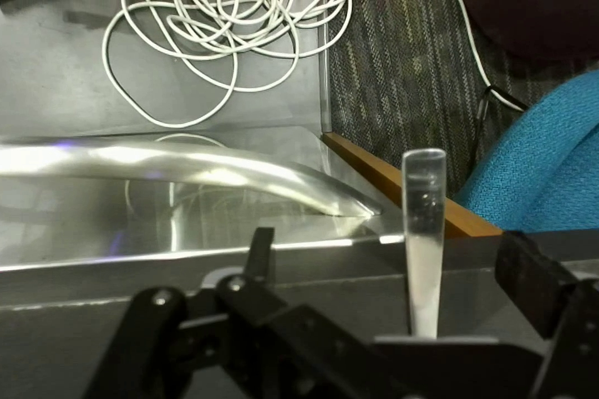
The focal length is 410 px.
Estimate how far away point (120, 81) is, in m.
0.94
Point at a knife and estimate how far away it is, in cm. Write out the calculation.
Pixel: (425, 260)
Edge pixels: (405, 243), (443, 243)
Span in the image = 443 - 405 = 38 px
Real span ~ 1.6 cm
Depth = focal length * real span / span in the image = 410 * 1.6 / 38 = 17.3 cm
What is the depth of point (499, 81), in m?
1.06
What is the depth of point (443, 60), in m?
1.03
